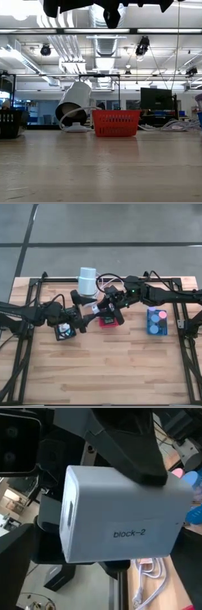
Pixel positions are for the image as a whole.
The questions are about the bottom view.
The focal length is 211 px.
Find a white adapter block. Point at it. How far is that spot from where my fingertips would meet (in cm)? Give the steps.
Where the fingertips would meet: pixel (102, 531), depth ≈ 11.0 cm
White adapter block: pixel (117, 515), depth ≈ 8.7 cm
Ahead = object depth - fingertip depth = 8.7 - 11.0 = -2.3 cm
Right of the fingertips ≈ 0.4 cm
Down from the fingertips ≈ -1.1 cm
Distance = √(ahead² + right² + down²) = √((-2.3)² + 0.4² + (-1.1)²) = 2.6 cm
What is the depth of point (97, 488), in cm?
8.2
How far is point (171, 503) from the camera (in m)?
0.090
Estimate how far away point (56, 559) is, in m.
0.178
